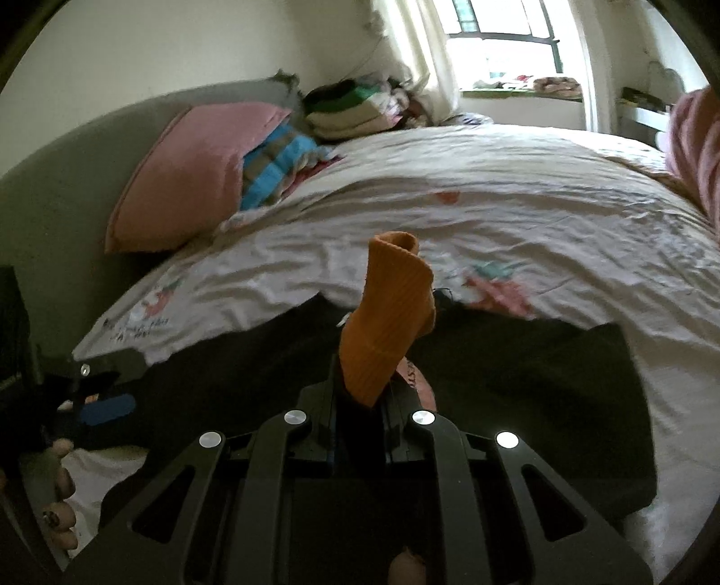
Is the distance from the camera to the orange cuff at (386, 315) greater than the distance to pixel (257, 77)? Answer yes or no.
No
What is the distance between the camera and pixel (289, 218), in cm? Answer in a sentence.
Pixel (289, 218) has a depth from the camera of 55.2 centimeters.
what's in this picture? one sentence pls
A gripper is holding up a piece of fabric over a bed, with pillows and a window in the background.
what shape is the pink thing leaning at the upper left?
It's roughly a rectangle, like a plump cushion.
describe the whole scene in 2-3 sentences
It's a bedroom seen from a gripper camera, with a patterned pale sheet covering the bed and dark clothing spread on it. The gripper is pinching an orange knitted piece in the middle. Behind are cushions, a pile of folded fabrics and a bright window with light curtains.
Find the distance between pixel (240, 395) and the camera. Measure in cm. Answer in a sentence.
From where the picture was taken, pixel (240, 395) is about 24.0 centimeters away.
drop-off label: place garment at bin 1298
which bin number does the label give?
The label gives bin 1298.
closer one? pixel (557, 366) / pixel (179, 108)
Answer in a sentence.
In the depth comparison of pixel (557, 366) and pixel (179, 108), the closer one is pixel (557, 366).
